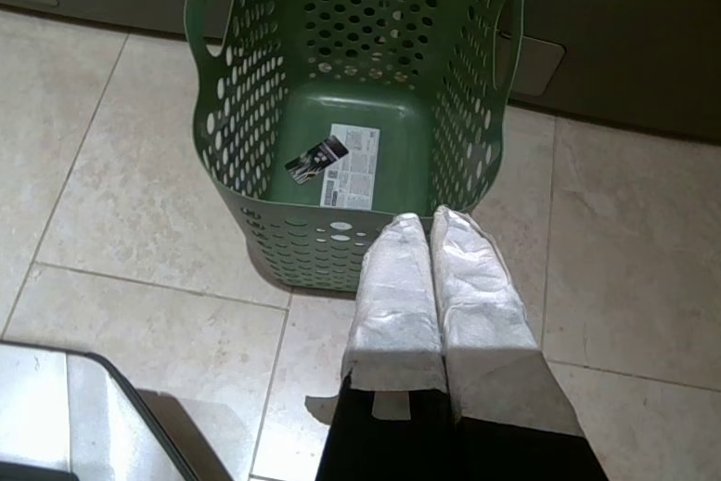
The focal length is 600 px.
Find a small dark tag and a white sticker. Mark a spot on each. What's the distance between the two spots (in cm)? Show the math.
Small dark tag: at (315, 158), depth ~ 87.7 cm
White sticker: at (351, 165), depth ~ 88.0 cm
Gap in the image plane ~ 5.2 cm
Depth gap = 88.0 - 87.7 = 0.3 cm
Distance = sqrt(gap in the image plane**2 + depth gap**2) = sqrt(5.2**2 + 0.3**2) = 5.2 cm
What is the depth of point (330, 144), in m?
0.889
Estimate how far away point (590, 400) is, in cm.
78.1
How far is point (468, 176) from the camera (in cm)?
63.0
